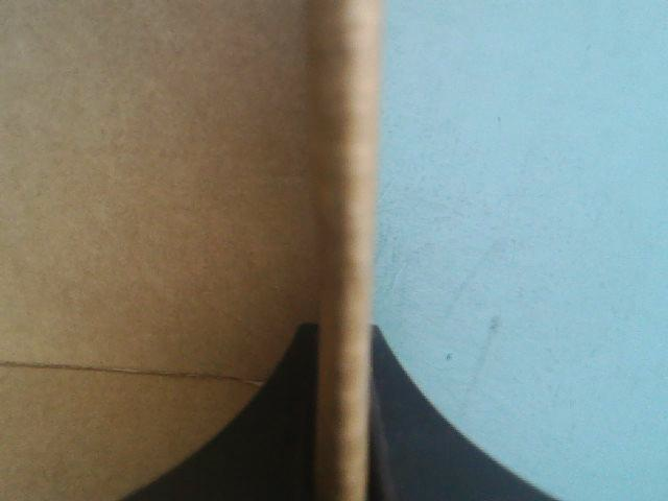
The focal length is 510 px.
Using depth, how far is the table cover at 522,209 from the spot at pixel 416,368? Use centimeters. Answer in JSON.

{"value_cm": 13}

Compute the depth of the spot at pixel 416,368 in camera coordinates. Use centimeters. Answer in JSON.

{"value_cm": 34}

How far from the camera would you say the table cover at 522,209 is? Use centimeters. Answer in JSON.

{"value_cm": 36}

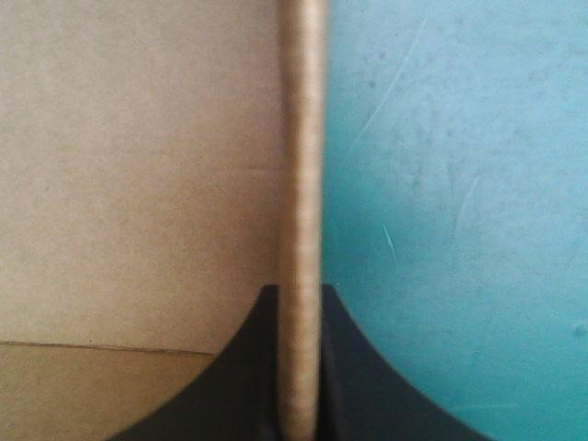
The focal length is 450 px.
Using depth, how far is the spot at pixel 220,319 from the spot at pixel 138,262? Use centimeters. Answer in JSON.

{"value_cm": 4}

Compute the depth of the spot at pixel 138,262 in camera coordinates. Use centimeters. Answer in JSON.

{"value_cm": 17}

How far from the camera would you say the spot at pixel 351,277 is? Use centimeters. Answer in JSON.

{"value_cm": 16}

